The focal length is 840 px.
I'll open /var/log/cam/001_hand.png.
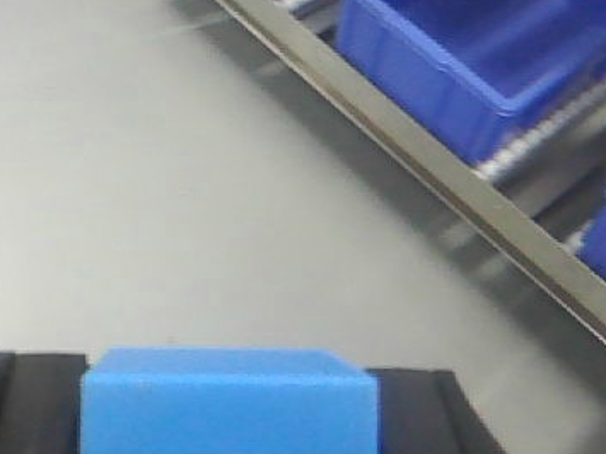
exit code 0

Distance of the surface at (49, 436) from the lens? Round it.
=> 0.1m
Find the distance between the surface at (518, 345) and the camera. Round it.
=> 1.5m
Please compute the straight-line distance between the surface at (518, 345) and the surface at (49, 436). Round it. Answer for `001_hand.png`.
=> 1.5m
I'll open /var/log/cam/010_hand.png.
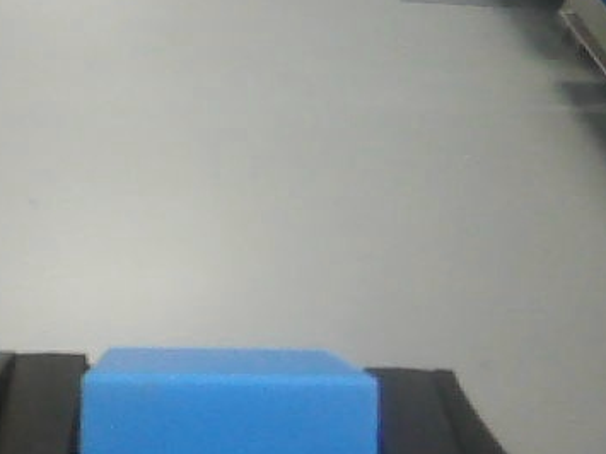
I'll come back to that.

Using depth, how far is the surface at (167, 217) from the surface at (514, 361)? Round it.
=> 0.7m
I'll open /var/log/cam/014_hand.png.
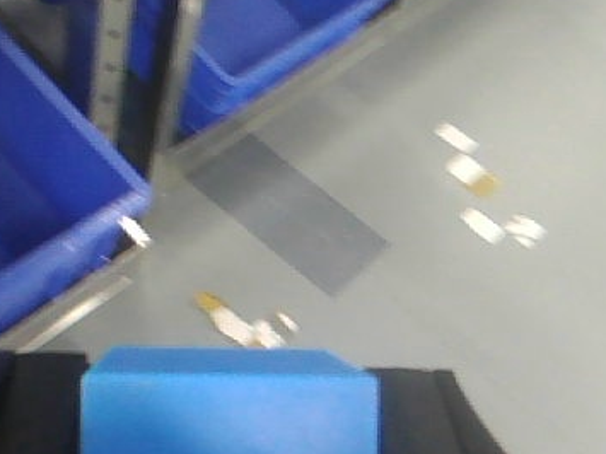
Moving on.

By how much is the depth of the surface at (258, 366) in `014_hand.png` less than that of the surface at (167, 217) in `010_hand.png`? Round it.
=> 1.2m
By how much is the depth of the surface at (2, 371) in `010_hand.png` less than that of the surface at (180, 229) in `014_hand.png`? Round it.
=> 1.2m
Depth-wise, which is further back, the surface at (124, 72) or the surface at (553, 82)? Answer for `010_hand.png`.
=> The surface at (553, 82)
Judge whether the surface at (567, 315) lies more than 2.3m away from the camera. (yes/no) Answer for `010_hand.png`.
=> No
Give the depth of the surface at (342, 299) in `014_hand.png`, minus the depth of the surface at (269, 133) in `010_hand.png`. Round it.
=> -0.2m
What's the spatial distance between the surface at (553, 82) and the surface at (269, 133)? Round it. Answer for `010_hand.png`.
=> 0.8m
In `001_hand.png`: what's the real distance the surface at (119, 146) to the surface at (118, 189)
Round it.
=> 0.1m
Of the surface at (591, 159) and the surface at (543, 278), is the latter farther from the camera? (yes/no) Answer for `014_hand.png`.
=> No
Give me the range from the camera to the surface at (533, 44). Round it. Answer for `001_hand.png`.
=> 1.7m
